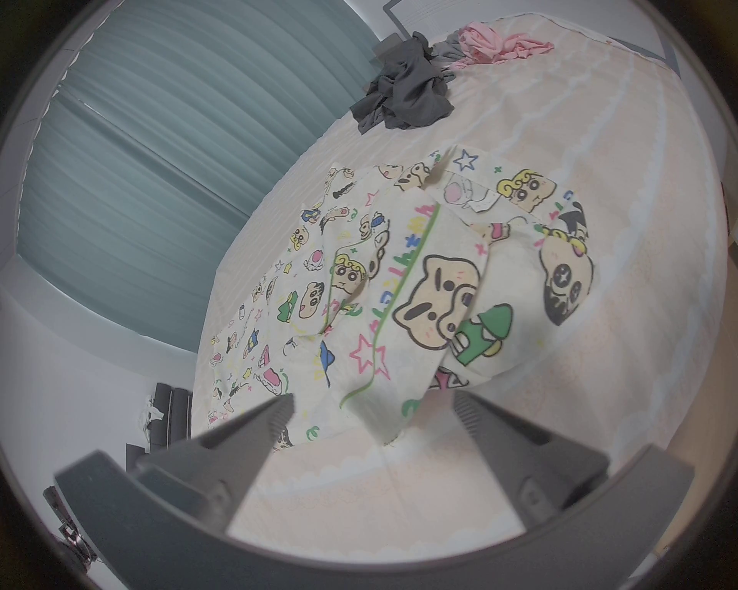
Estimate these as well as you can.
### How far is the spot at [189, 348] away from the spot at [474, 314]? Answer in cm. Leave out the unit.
272.6

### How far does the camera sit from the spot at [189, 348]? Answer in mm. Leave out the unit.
1742

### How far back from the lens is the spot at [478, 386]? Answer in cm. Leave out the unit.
9.9

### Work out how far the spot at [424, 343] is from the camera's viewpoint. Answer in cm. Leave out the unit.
10.1

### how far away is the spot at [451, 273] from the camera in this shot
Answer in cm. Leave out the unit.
10.1

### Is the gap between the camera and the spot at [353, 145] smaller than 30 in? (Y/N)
Y

